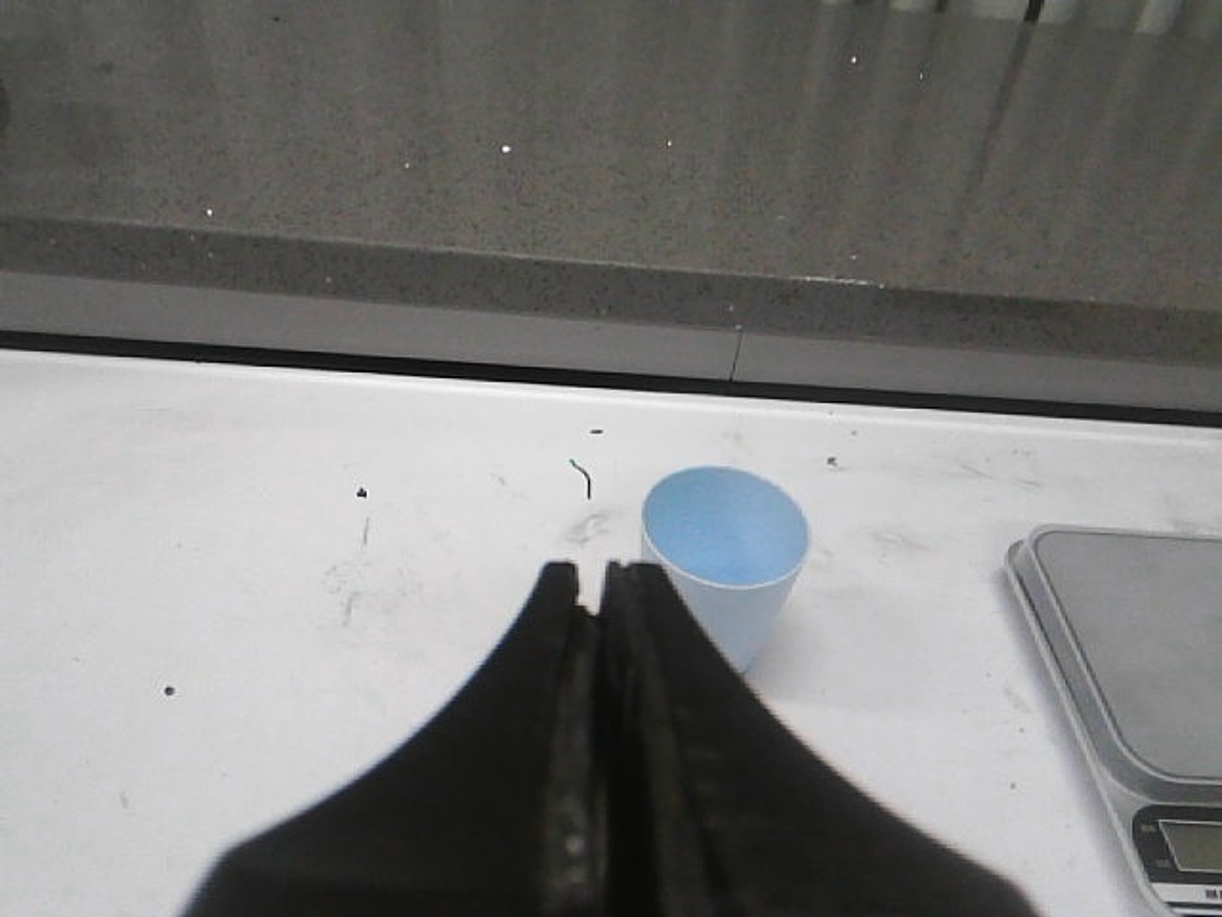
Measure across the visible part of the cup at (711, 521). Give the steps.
Physical size ≈ 7.9 cm
Endpoints: (673, 474), (781, 606)
Apparent size = √((781 - 673)² + (606 - 474)²) = 171 px
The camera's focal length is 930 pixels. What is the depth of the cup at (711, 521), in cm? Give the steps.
Distance from the camera = focal length · physical size / apparent size = 930 · 7.9 / 171 = 43.0 cm
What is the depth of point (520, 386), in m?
0.615
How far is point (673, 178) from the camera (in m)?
0.662
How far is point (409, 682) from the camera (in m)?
0.431
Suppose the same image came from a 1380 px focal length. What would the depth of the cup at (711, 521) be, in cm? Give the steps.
Distance from the camera = focal length · physical size / apparent size = 1380 · 7.9 / 171 = 63.8 cm
